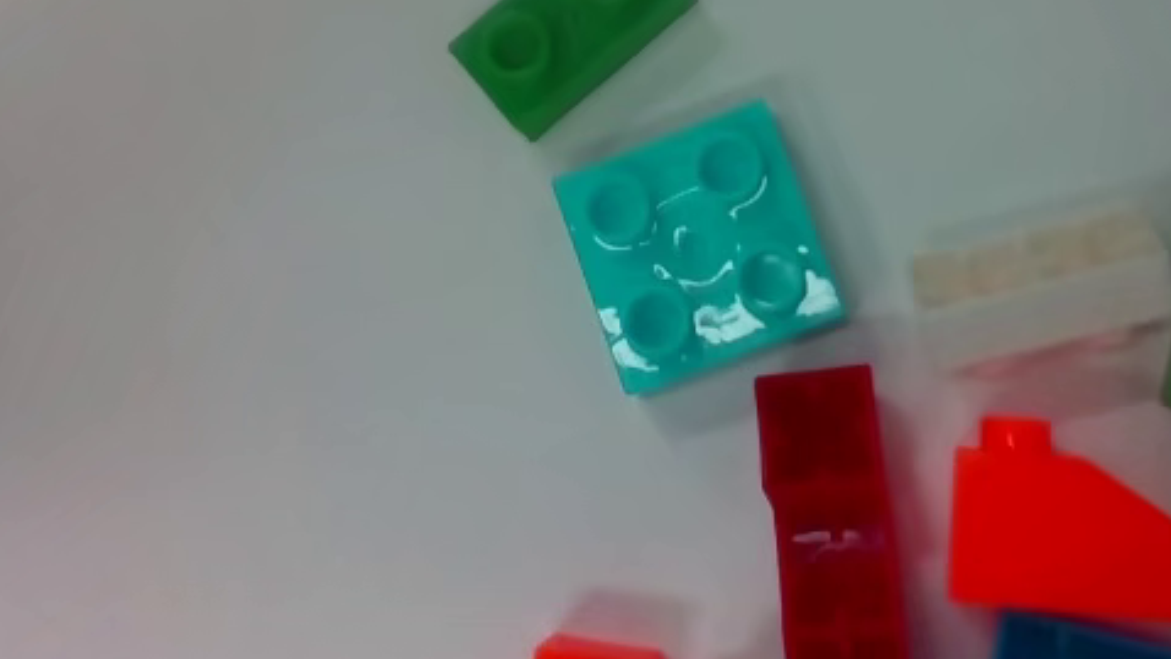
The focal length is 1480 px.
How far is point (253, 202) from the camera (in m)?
0.212
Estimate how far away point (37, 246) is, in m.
0.214
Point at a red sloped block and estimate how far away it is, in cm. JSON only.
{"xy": [1054, 535], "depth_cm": 18.5}
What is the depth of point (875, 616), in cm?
18.7
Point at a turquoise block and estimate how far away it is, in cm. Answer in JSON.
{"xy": [694, 233], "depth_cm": 19.6}
